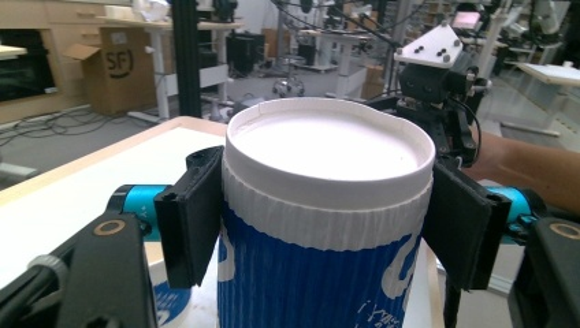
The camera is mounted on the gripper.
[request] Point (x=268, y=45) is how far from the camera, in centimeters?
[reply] about 526.9 cm
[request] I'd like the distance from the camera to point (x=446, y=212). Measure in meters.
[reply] about 0.085 m
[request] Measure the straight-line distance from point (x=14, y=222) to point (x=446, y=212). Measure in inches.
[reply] about 17.9 in
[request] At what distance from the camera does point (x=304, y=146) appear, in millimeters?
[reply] about 88 mm
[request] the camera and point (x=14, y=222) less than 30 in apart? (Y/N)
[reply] Y
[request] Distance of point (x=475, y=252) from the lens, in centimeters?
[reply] about 7.4 cm
